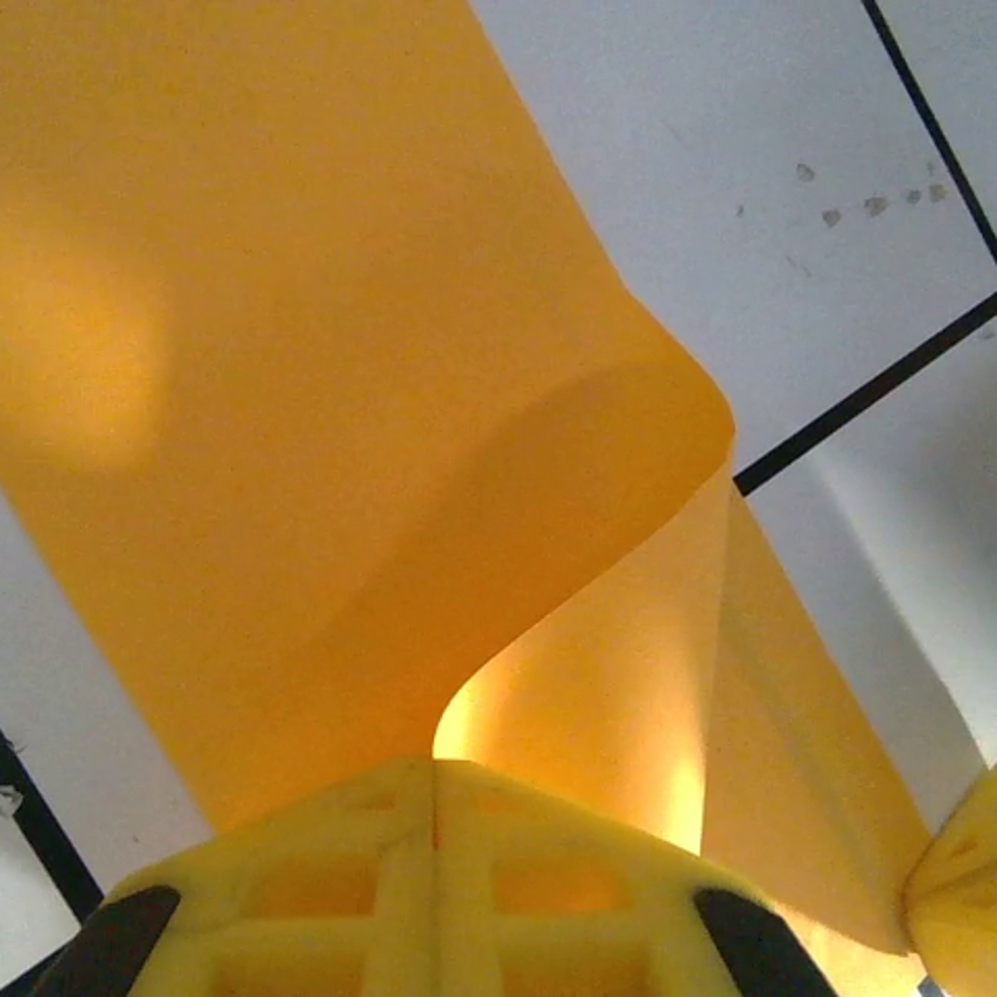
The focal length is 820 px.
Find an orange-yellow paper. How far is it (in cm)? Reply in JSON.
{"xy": [248, 279], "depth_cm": 11.6}
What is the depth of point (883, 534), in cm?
14.8
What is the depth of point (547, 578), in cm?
12.5
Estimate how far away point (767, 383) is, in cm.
14.3
